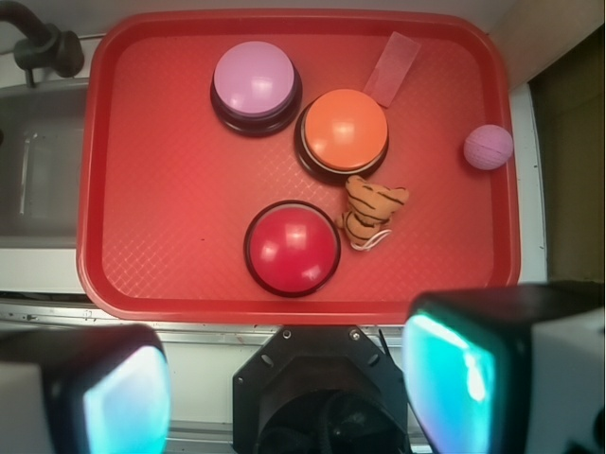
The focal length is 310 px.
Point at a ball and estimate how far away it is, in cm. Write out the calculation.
Pixel: (490, 146)
Opposite edges: (470, 165), (506, 130)
Size in pixels = √((506 - 470)² + (165 - 130)²) = 50 px
Physical size ≈ 4.3 cm
Distance from the camera = focal length · physical size / size in pixels = 310 · 4.3 / 50 = 26.7 cm
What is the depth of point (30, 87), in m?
0.313
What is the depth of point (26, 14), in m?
0.248
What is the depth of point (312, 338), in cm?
28.1
